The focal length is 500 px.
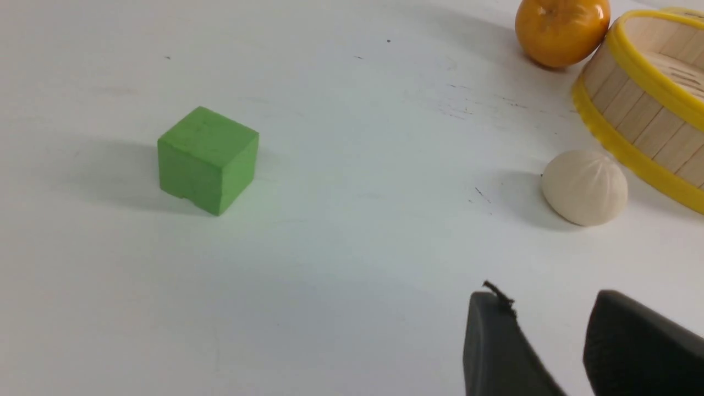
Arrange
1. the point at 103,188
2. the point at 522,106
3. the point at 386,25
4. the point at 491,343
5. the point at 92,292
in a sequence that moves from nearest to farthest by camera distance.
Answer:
the point at 491,343, the point at 92,292, the point at 103,188, the point at 522,106, the point at 386,25

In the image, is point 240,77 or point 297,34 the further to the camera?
point 297,34

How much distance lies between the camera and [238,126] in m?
0.251

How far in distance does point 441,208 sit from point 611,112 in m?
0.191

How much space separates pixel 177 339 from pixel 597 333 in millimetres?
157

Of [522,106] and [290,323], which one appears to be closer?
[290,323]

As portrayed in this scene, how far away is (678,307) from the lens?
0.955ft

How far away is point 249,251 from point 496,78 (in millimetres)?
291

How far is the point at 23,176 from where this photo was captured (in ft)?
0.778

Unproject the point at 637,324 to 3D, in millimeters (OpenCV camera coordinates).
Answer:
(56, 24, 100)

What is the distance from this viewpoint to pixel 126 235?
229mm

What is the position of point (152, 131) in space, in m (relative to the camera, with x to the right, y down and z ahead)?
(-0.114, -0.041, 0.280)

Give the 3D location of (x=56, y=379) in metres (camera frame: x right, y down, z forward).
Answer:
(-0.108, 0.063, 0.180)

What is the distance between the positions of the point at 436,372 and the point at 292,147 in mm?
154

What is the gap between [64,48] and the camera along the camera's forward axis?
311 millimetres

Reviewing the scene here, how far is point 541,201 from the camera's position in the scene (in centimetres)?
32.8

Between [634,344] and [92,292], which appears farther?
[92,292]

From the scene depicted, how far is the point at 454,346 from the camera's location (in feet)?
0.764

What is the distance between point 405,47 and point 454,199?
18.2cm

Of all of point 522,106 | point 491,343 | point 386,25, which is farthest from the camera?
point 386,25

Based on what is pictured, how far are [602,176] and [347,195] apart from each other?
15.3cm

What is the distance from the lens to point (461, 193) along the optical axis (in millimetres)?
312

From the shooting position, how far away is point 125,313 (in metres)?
0.203
